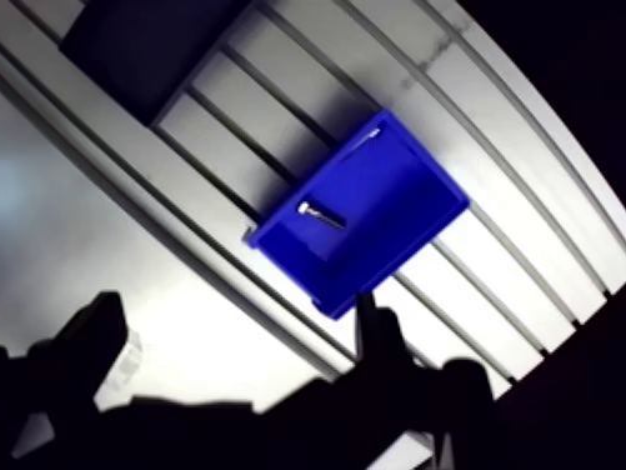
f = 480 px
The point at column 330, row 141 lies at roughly 43.4 centimetres from the camera.
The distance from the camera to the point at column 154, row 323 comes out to 48.1 centimetres.
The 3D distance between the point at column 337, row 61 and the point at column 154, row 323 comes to 31.9 centimetres.
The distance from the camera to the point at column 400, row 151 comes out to 42.4 centimetres.
